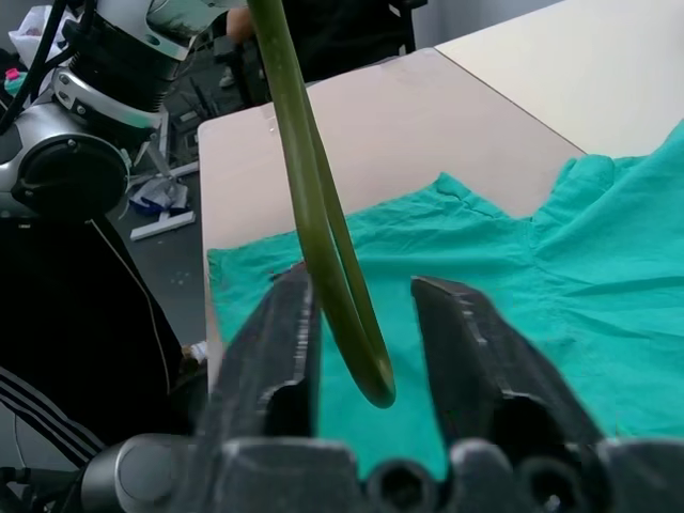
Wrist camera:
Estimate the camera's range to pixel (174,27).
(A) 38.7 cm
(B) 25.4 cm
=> B
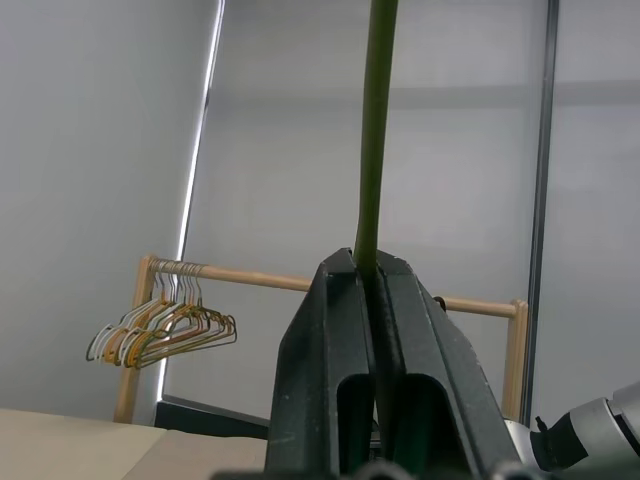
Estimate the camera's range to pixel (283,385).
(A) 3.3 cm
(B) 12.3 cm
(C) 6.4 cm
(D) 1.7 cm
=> C
